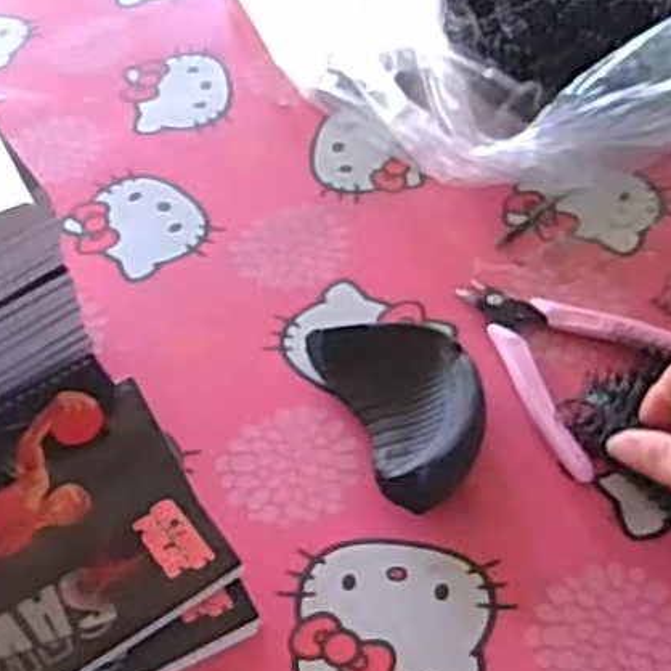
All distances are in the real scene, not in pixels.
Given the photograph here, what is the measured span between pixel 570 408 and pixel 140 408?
209mm

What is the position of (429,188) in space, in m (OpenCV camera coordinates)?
(0.054, -0.088, 0.608)

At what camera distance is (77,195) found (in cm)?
60.3

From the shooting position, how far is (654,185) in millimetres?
607

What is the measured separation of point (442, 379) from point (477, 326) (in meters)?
0.05

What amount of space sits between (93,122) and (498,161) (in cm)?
26.2

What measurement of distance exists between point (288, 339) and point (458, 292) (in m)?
0.10

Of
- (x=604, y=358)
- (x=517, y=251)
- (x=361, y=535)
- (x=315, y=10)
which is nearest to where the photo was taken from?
(x=361, y=535)

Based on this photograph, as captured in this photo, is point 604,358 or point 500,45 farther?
point 500,45

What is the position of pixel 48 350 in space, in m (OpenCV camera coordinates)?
(-0.150, 0.008, 0.512)

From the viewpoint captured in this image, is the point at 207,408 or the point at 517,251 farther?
the point at 517,251

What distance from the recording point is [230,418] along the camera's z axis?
510mm

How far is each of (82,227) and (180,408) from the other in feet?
0.48

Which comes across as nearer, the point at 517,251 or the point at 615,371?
the point at 615,371

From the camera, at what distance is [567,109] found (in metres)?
0.59

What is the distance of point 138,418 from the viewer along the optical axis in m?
0.49

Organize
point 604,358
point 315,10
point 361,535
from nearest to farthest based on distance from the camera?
point 361,535
point 604,358
point 315,10

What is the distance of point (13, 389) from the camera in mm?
506

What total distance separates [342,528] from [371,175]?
0.772 feet

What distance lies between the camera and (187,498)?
46.8 cm

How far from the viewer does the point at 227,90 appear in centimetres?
66.7

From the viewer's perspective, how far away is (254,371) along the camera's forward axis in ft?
1.73

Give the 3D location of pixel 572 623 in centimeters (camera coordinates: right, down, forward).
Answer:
(9.9, 12.2, 44.9)
